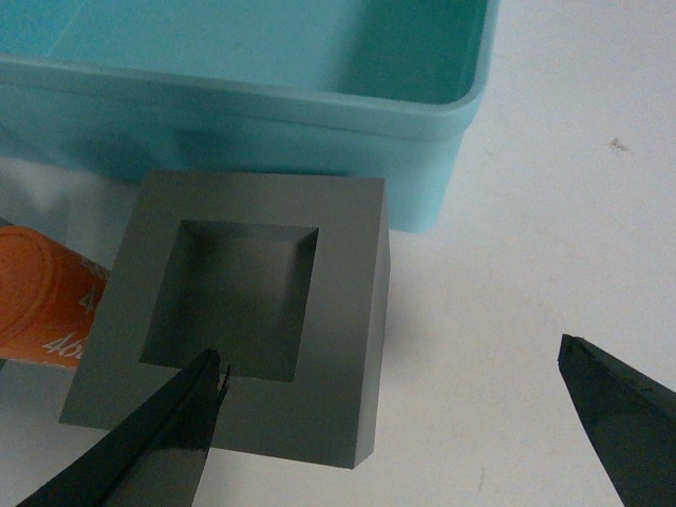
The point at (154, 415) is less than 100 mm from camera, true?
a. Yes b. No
a
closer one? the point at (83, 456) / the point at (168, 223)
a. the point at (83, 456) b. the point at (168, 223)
a
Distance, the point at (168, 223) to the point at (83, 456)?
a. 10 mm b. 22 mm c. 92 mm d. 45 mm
c
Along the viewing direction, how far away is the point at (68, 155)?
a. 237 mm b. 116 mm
a
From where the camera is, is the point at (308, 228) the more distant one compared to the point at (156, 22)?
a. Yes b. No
b
